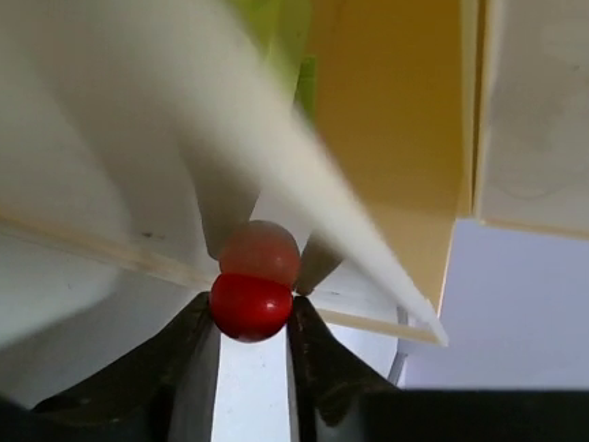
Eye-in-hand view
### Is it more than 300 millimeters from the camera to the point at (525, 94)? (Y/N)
N

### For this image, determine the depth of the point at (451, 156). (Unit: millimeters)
232 millimeters

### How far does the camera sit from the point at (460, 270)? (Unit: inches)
27.1 inches

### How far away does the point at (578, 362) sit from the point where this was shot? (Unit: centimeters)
68.3 centimeters

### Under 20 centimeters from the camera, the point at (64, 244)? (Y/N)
Y

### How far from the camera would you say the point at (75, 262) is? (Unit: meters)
0.122 meters

